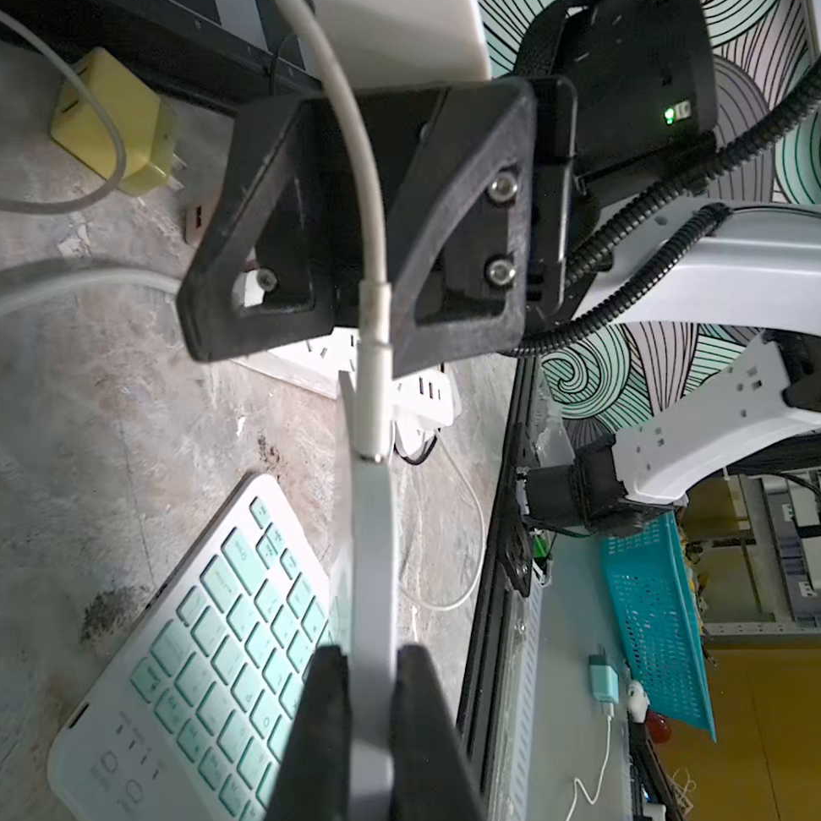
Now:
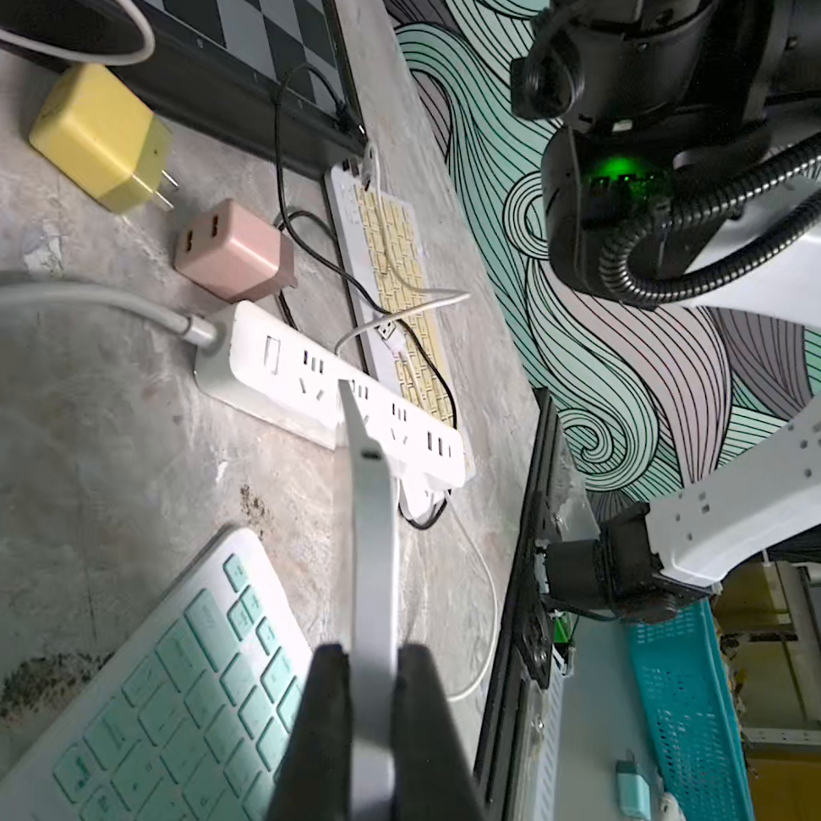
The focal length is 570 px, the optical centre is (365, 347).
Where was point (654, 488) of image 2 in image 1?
[624, 413]
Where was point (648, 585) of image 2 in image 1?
[615, 508]
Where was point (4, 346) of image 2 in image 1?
[52, 329]
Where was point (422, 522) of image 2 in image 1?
[415, 458]
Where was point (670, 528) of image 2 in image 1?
[631, 459]
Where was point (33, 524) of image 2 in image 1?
[93, 482]
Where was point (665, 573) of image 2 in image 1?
[629, 498]
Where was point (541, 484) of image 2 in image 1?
[520, 419]
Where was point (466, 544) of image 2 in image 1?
[454, 474]
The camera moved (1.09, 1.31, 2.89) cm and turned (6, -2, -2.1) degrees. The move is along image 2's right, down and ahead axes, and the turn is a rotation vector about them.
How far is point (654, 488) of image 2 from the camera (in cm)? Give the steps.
Match in image 1: (624, 413)
Lens distortion: small, but non-square pixels can throw off triangulation
Depth ≈ 85.0 cm
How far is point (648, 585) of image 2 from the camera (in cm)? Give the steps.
Match in image 1: (615, 508)
Lens distortion: small, but non-square pixels can throw off triangulation
Depth ≈ 51.0 cm
